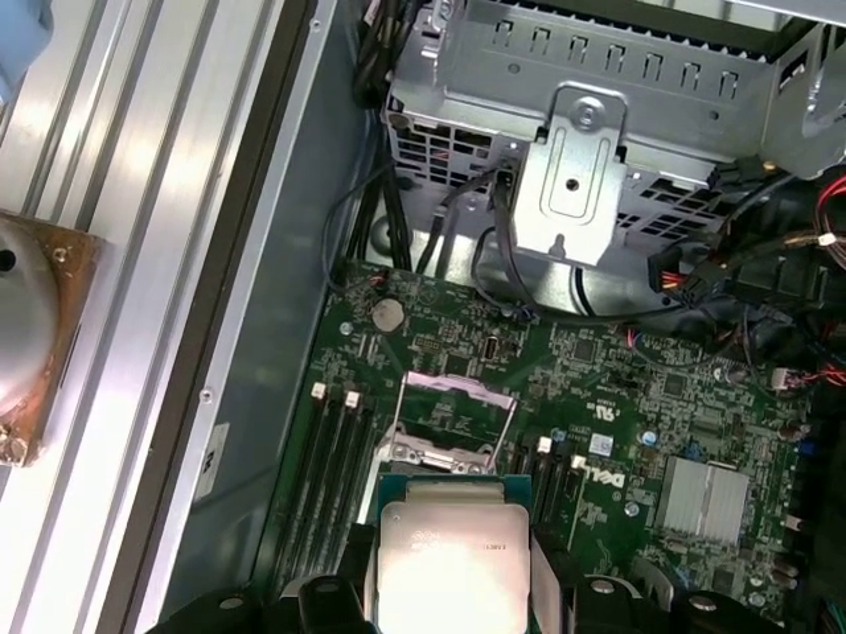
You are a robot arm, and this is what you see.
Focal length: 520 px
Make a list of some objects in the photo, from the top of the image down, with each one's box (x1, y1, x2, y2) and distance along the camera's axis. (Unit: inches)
- silver metal CPU bracket: [513, 86, 627, 265], 10.0 in
- black cable: [320, 164, 390, 293], 11.7 in
- black cable: [415, 169, 497, 275], 13.6 in
- black cable: [492, 172, 686, 326], 10.6 in
- black cable: [720, 173, 796, 232], 9.3 in
- black cable: [471, 227, 516, 314], 12.1 in
- green motherboard: [263, 264, 806, 621], 12.0 in
- black cable: [574, 267, 596, 317], 12.9 in
- black cable: [794, 317, 846, 371], 10.7 in
- silver metal CPU bracket: [391, 371, 518, 472], 12.6 in
- black RAM slot: [275, 399, 328, 581], 12.5 in
- black RAM slot: [278, 402, 341, 582], 12.4 in
- black RAM slot: [289, 407, 349, 579], 12.2 in
- black RAM slot: [327, 411, 375, 571], 12.4 in
- black RAM slot: [299, 416, 358, 576], 12.4 in
- black RAM slot: [508, 433, 529, 474], 12.2 in
- black RAM slot: [531, 446, 555, 524], 12.1 in
- silver heatsink: [656, 457, 750, 544], 11.9 in

